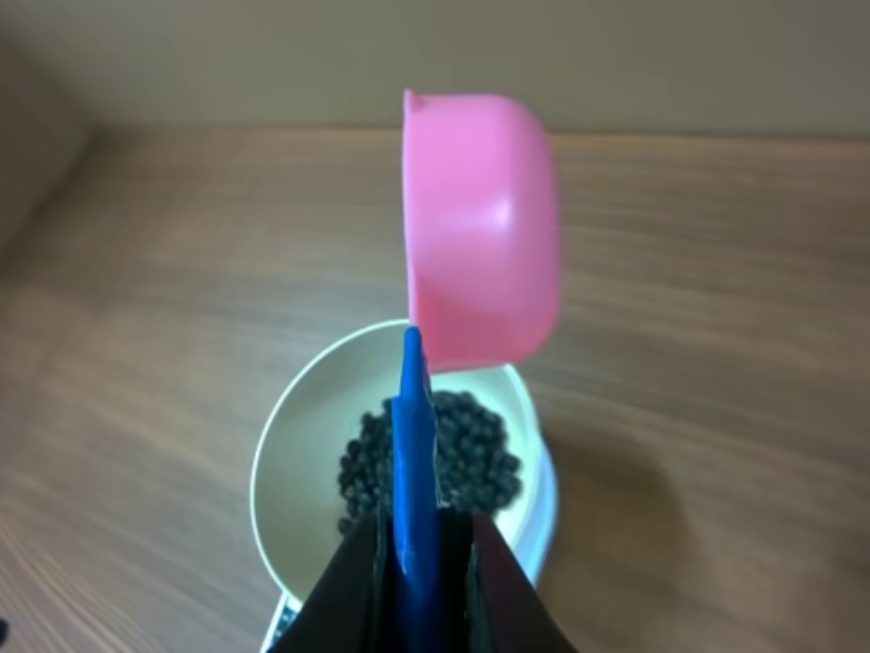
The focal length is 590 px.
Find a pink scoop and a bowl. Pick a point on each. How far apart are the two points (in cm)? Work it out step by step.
Pink scoop: at (481, 229), depth ≈ 12.4 cm
Bowl: at (339, 389), depth ≈ 37.7 cm
Difference in the image plane ≈ 9.1 cm
Depth difference = 37.7 − 12.4 = 25.3 cm
Straight-line distance = √(difference in the image plane² + depth difference²) = √(9.1² + 25.3²) = 26.9 cm
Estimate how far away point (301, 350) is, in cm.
51.0
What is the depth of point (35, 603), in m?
0.49
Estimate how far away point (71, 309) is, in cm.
68.4
